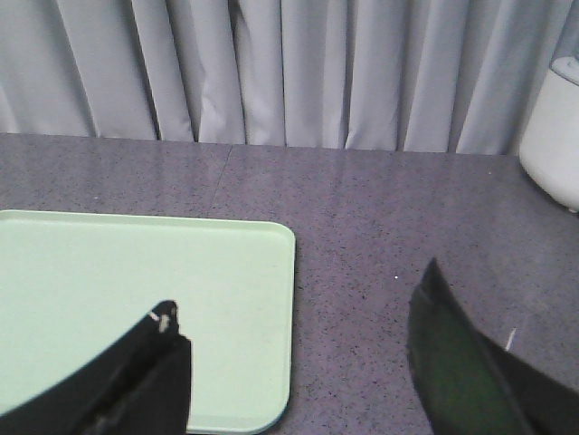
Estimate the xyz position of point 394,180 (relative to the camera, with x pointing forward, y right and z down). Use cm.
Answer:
(66.6, 16.2, -3.9)

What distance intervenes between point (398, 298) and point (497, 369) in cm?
38.8

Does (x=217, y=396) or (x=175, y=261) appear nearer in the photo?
(x=217, y=396)

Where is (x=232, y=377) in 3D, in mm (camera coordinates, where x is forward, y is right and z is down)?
(366, -44, 139)

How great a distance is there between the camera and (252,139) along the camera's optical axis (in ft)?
2.526

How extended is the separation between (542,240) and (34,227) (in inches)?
23.96

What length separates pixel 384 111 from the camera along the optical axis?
71.5 cm

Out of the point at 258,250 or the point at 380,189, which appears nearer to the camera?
the point at 258,250

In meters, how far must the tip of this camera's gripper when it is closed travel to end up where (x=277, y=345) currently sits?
0.293

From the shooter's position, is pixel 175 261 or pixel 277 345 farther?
pixel 175 261

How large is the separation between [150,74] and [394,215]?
1.440 feet

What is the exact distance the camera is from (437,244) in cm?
53.3

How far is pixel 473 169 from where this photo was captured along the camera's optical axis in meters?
0.705

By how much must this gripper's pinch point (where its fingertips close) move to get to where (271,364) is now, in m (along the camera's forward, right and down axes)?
(0.261, -0.015, 0.101)

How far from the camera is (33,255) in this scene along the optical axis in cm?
49.0

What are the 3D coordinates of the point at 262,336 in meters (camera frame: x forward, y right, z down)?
(0.402, -0.022, 0.117)

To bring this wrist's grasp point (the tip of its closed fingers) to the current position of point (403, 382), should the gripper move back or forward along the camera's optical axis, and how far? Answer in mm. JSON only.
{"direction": "forward", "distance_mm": 252}

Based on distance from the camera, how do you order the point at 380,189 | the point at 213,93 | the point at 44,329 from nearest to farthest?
the point at 44,329 → the point at 380,189 → the point at 213,93

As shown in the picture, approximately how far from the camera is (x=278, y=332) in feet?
1.337

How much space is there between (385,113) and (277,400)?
504 millimetres

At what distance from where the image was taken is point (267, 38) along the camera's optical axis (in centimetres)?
67.7

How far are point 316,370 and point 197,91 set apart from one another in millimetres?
519

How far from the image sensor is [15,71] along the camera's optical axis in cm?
72.0

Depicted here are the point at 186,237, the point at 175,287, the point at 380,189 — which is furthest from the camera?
the point at 380,189

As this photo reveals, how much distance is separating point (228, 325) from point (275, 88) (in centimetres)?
42.8

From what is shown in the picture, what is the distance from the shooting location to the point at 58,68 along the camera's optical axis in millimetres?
715

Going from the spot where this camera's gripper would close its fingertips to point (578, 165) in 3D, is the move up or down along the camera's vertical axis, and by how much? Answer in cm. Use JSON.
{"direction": "up", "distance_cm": 8.3}
